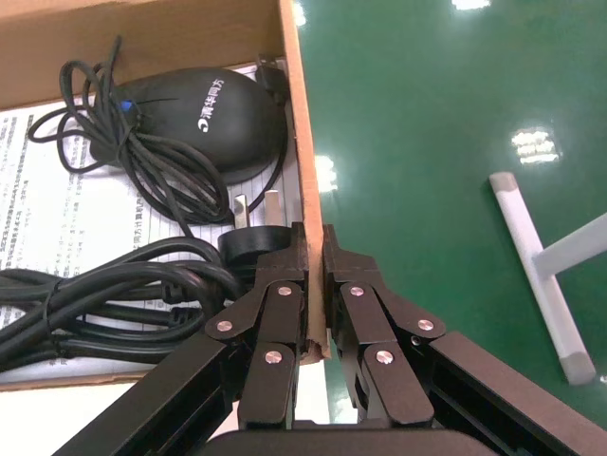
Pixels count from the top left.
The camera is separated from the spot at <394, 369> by 84 mm.
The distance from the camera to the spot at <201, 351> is 91 mm.
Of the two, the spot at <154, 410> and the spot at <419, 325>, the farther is the spot at <419, 325>.
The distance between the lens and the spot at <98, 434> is 69 mm.
